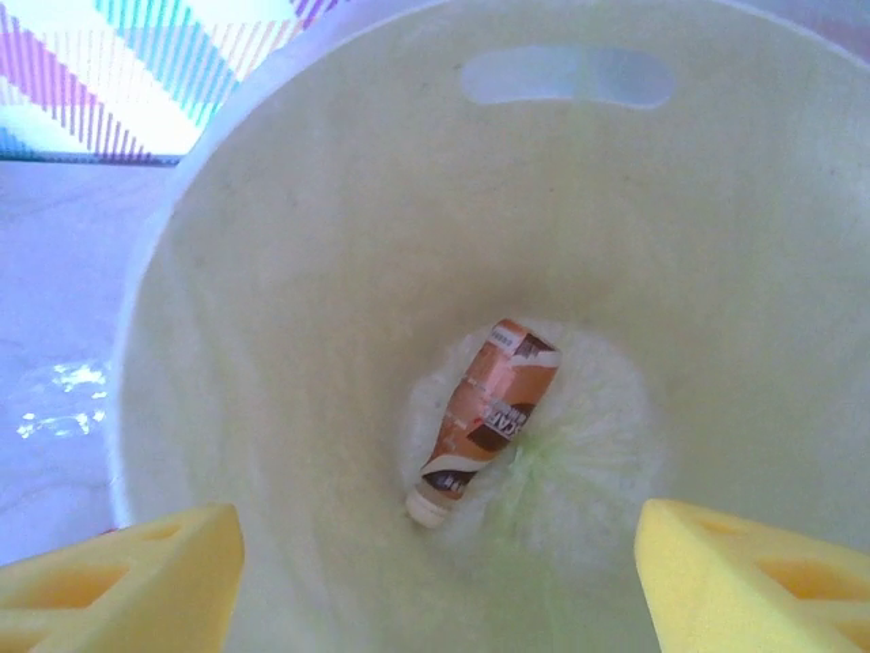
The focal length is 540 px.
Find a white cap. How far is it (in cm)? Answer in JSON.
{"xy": [424, 510], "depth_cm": 39.5}
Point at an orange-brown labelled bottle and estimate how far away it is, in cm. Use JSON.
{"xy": [509, 377], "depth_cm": 38.7}
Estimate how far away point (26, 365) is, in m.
0.554
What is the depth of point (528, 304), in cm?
41.7
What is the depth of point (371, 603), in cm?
25.8
